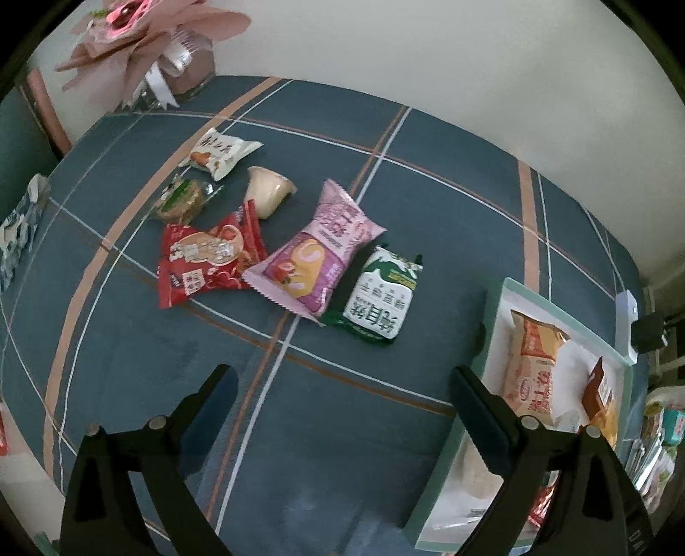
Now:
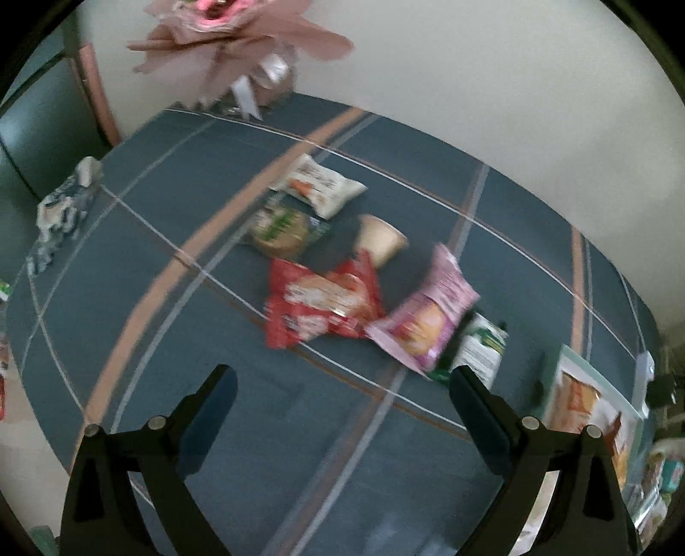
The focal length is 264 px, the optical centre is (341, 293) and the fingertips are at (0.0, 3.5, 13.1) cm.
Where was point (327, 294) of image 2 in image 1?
[202, 246]
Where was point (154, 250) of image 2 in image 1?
[86, 245]
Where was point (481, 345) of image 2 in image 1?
[384, 281]
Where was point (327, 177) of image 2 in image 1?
[226, 143]
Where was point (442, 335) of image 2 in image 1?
[327, 273]
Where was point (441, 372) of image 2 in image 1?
[335, 315]
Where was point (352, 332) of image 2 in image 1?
[235, 282]
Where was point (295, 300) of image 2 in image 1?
[175, 258]
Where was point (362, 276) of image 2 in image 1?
[241, 224]
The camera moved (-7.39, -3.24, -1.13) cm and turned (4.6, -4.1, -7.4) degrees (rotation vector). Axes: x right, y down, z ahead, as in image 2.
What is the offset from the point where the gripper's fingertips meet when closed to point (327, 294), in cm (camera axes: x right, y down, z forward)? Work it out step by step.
Match in image 1: (202, 246)
Lens distortion: too large to triangulate
Depth by eye ≈ 19.2 cm
Right of the camera = (x - centre x) * depth / focal length = (327 - 341) * 19.2 / 264 = -1.0 cm
Down from the camera = (y - centre y) * depth / focal length = (294 - 293) * 19.2 / 264 = 0.1 cm
Offset = (right, down, depth) - fingertips = (-1.0, 0.1, 19.2) - (0.0, 3.5, 13.1) = (-1.0, -3.4, 6.1) cm
Is that point where the fingertips would close? no
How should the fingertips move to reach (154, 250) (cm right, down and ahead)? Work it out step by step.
Match in image 1: (86, 245)
Lens distortion: too large to triangulate
Depth by eye ≈ 23.4 cm
Right of the camera ≈ -20.5 cm
Down from the camera ≈ -4.8 cm
Offset = (right, down, depth) - fingertips = (-20.5, -4.8, 23.4) - (0.0, 3.5, 13.1) = (-20.5, -8.3, 10.3) cm
Is that point where the fingertips would close? no
